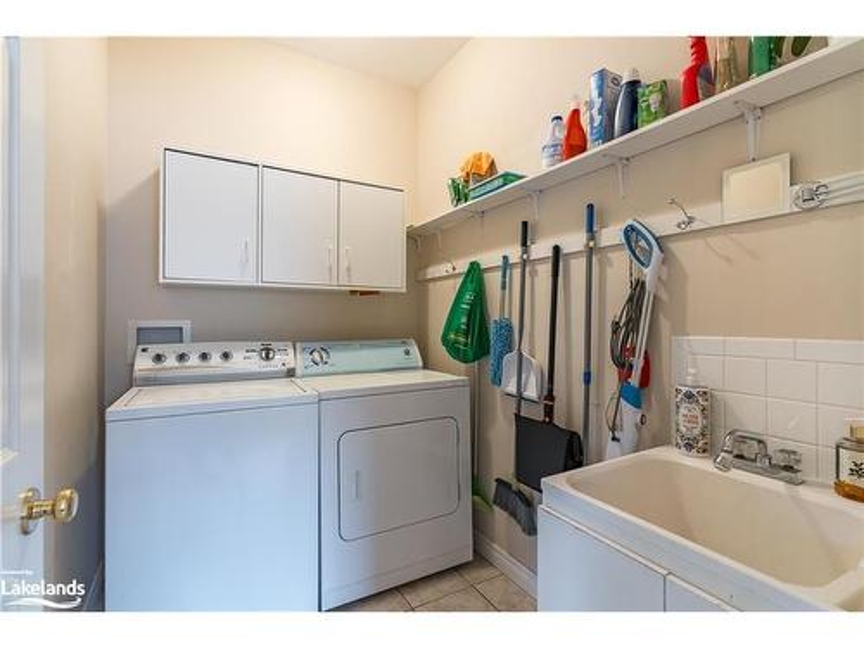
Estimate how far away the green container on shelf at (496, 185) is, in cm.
197.6
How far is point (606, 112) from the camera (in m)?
1.475
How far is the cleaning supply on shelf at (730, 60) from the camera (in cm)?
114.9
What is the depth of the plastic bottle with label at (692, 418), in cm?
123.0
